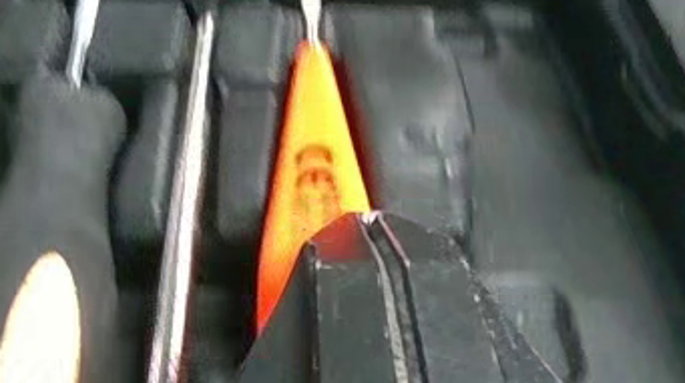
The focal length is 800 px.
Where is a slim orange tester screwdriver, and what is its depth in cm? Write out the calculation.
Pixel: (309, 149)
Endpoints: (276, 158), (359, 171)
Size in the image = √((359 - 276)² + (171 - 158)²) = 84 px
Physical size ≈ 1.3 cm
Distance = focal length · physical size / size in the image = 800 · 1.3 / 84 = 12.4 cm
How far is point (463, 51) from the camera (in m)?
0.155
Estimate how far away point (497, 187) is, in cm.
13.2
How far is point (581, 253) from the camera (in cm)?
12.4
